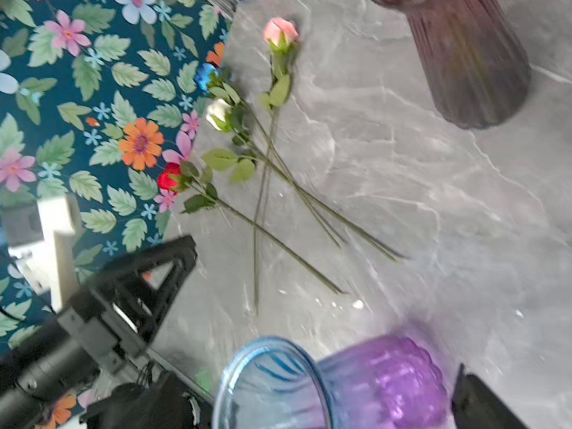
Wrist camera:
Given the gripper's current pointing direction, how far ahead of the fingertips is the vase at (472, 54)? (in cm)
28.0
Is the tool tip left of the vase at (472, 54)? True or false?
true
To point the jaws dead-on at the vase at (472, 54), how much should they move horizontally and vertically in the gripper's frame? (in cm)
14.8 to the right, 4.9 up
